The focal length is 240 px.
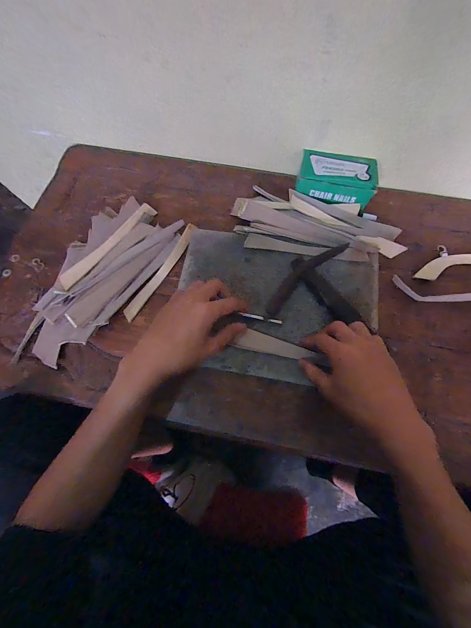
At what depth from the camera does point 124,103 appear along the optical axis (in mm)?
394

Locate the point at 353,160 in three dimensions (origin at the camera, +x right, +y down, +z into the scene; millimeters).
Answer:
(193, -251, 393)

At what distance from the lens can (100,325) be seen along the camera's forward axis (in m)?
0.34

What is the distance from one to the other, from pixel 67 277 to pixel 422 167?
0.58m

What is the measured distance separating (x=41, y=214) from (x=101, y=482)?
0.43m

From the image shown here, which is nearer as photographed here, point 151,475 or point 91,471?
point 91,471

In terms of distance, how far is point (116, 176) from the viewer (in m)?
0.44

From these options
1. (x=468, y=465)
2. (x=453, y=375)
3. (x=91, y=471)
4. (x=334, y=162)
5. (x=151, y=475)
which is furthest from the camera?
(x=151, y=475)

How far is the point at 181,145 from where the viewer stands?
43.9 cm

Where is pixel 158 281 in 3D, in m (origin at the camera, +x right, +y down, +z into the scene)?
(-0.121, -0.052, 0.378)

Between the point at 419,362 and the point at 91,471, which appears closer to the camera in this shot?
the point at 91,471

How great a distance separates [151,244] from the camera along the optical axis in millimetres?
382

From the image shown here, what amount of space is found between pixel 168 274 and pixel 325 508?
0.71 m

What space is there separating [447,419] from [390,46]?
1.550 ft

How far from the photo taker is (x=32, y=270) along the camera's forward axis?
1.264 ft

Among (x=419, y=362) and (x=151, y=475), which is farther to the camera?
(x=151, y=475)

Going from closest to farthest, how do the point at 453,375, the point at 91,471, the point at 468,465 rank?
the point at 91,471
the point at 468,465
the point at 453,375

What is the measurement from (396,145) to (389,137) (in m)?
0.02

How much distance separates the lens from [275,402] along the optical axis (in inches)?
12.74

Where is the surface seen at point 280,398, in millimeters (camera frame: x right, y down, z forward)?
(60, 113, 322)

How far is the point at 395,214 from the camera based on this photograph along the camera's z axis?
414 millimetres

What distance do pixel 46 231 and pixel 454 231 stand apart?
0.68m

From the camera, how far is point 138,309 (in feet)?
1.20
